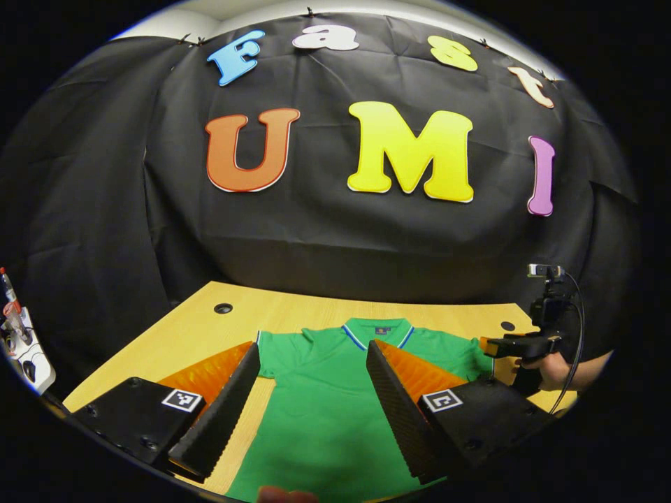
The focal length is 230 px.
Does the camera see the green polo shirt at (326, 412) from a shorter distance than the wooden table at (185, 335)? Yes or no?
Yes
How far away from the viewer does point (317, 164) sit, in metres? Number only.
0.533
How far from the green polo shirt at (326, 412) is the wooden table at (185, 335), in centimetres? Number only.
36.2
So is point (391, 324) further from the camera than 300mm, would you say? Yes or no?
Yes
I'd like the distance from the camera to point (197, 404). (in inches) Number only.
2.2
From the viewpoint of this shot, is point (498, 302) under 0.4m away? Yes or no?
No
